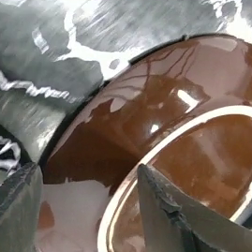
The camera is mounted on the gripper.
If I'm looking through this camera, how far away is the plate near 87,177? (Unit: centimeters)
14.8 centimeters
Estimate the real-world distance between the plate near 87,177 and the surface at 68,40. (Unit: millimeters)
55 millimeters
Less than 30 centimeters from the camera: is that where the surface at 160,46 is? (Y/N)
Y
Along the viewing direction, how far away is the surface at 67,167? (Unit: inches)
5.8 inches
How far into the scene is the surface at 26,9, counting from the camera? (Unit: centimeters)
11.1 centimeters
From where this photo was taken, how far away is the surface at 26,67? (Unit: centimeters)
12.1 centimeters
